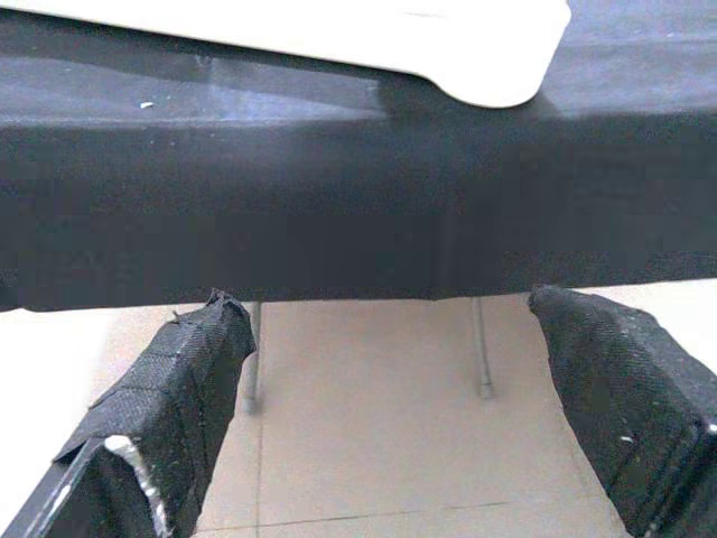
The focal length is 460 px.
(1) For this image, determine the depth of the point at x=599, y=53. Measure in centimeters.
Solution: About 25.8 centimeters.
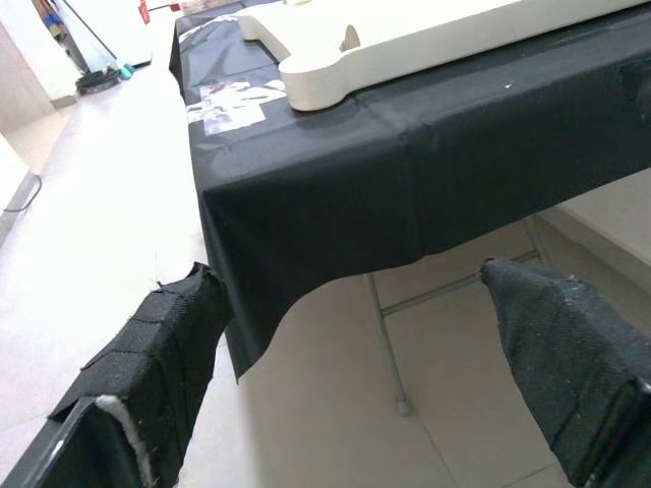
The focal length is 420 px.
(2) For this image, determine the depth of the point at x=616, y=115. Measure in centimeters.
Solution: About 30.9 centimeters.
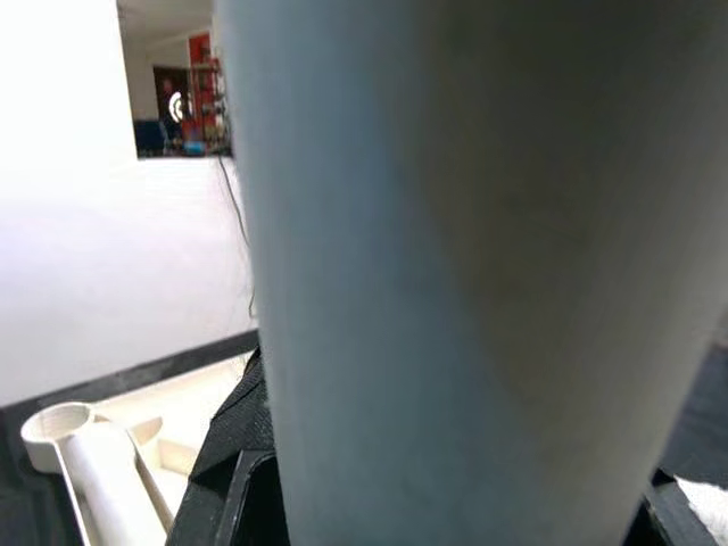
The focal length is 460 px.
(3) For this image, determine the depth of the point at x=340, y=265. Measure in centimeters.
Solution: About 5.0 centimeters.
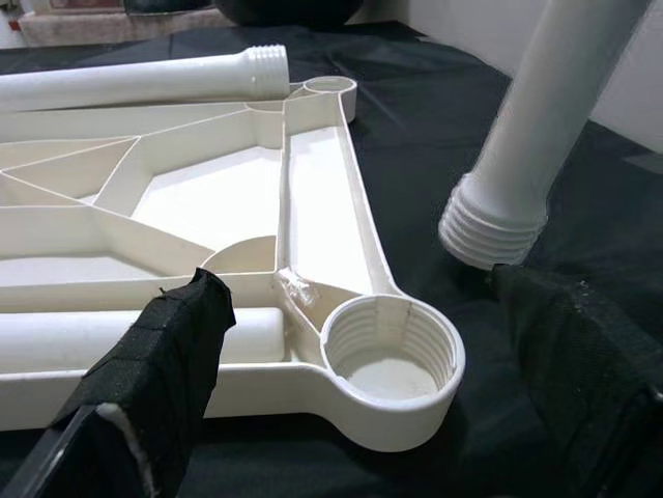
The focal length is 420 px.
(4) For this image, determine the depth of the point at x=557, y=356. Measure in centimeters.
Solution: About 7.8 centimeters.
